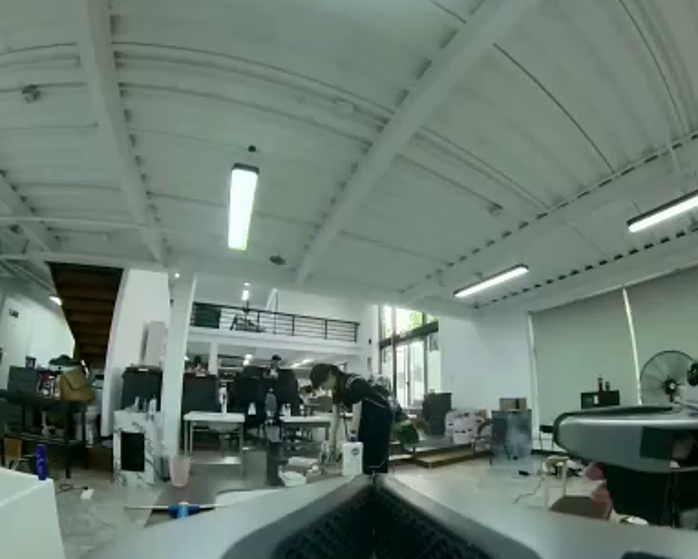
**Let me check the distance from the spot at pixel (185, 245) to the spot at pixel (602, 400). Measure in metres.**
I'd say 6.47 m.

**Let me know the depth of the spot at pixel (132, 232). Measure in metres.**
It's roughly 3.29 m from the lens.

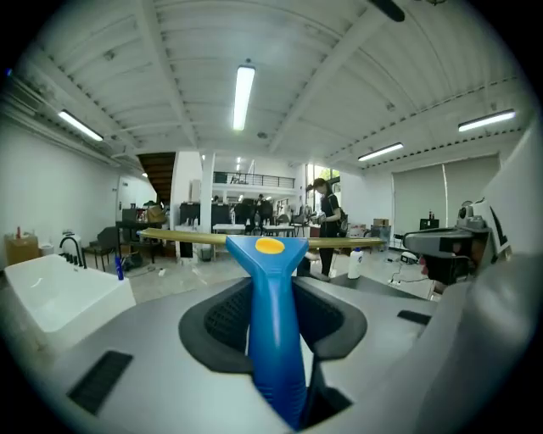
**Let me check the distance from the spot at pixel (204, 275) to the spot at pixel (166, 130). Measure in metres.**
I'd say 3.39 m.

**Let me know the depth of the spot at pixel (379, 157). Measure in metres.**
It's roughly 3.40 m from the lens.

